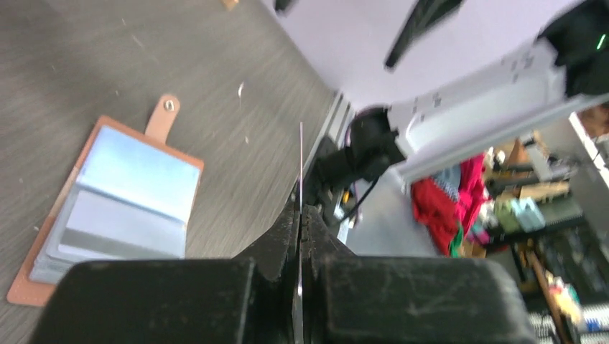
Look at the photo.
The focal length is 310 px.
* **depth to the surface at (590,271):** 364.0 cm.
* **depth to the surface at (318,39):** 68.7 cm.
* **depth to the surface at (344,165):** 48.1 cm.
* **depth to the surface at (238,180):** 38.0 cm.
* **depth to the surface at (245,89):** 47.0 cm.
